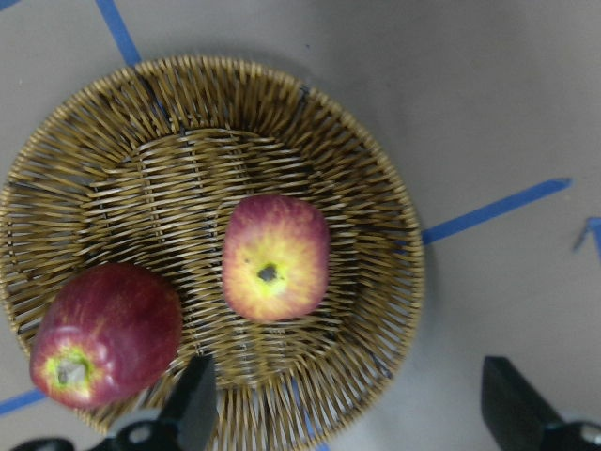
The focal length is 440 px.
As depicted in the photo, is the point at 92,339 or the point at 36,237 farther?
the point at 36,237

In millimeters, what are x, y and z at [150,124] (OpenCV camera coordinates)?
(-90, -61, 258)

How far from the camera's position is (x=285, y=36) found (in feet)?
0.86

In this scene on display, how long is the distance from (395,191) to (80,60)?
20.3 centimetres

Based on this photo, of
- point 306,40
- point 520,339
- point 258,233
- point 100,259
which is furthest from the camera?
point 520,339

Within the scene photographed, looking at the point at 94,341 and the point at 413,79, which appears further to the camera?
the point at 413,79

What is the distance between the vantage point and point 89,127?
0.807 ft

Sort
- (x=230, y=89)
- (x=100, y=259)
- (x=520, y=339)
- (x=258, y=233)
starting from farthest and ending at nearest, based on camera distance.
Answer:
(x=520, y=339) → (x=100, y=259) → (x=230, y=89) → (x=258, y=233)

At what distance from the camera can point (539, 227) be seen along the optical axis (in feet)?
0.95

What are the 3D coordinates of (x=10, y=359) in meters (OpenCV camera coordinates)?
(-0.203, 0.092, 0.300)

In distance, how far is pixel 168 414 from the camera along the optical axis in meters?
0.11

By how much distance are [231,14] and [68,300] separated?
0.611 ft

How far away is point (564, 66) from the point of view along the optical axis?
0.27 metres

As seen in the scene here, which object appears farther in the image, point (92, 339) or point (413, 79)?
point (413, 79)

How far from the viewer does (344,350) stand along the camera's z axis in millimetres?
292

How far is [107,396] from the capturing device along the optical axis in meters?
0.23

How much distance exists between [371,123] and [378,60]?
0.04 metres

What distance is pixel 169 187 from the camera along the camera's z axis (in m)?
0.28

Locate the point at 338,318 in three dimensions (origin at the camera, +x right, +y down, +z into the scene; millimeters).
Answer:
(24, 62, 296)

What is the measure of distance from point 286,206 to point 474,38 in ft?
0.52

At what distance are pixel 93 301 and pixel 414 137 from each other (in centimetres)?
20.9

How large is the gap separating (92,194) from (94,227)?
2.2 centimetres

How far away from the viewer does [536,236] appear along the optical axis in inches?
11.47
